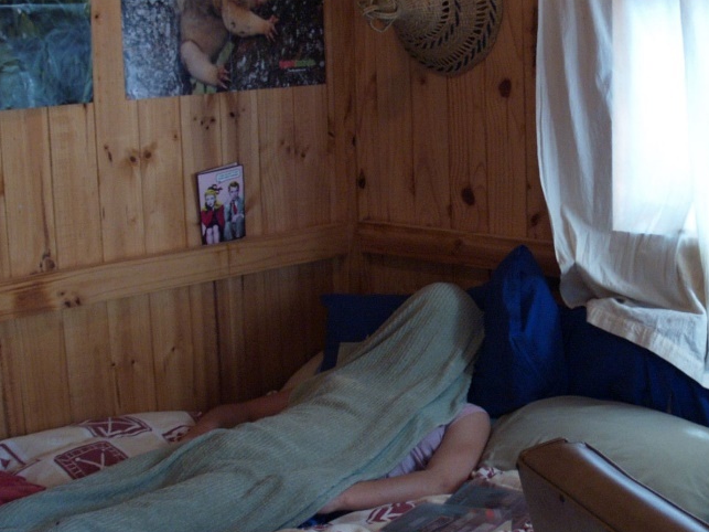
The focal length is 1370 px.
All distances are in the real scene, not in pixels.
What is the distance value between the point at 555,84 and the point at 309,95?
0.84 meters

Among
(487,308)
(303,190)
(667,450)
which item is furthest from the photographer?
(303,190)

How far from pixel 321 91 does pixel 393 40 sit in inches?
10.3

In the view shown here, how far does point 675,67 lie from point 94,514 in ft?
5.16

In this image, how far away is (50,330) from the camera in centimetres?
332

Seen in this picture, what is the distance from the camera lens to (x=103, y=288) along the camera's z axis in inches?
133

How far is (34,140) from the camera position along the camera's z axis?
3.24 meters

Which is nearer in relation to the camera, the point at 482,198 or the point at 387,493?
the point at 387,493

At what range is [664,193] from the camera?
309cm

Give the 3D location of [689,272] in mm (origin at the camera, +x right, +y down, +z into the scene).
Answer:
(753, 12, 3020)

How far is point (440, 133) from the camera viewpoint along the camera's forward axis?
3691 millimetres

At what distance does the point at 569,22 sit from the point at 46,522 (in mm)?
1604

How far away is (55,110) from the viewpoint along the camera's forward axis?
326cm

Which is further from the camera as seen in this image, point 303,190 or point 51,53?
point 303,190

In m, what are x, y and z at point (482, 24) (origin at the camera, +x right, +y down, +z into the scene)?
(0.32, -0.61, 3.47)

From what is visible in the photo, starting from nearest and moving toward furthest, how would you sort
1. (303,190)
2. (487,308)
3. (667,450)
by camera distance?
(667,450), (487,308), (303,190)

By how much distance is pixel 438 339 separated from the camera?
3.14 meters

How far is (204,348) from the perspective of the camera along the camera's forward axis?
3.66m

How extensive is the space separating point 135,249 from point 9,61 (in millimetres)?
569

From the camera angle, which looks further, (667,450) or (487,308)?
(487,308)

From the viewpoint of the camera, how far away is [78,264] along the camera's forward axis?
11.0 ft

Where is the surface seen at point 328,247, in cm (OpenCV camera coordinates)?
(-7, -5, 389)

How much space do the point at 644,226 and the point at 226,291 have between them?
116 centimetres
